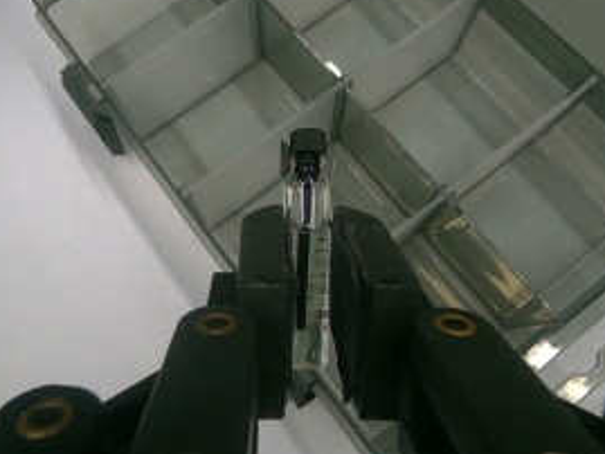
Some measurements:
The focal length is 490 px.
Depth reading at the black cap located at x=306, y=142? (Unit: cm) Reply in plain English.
The black cap located at x=306, y=142 sits about 9.9 cm away.
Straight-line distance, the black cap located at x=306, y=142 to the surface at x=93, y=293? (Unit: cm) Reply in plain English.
I get 12.1 cm.
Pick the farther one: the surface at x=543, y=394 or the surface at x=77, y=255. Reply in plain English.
The surface at x=77, y=255 is farther.
